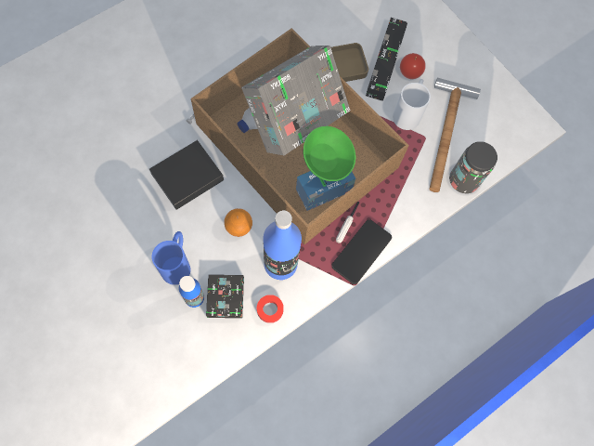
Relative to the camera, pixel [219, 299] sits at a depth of 1.37 metres.
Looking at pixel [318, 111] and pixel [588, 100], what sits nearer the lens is pixel [318, 111].
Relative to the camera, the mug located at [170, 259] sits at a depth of 1.42 metres.
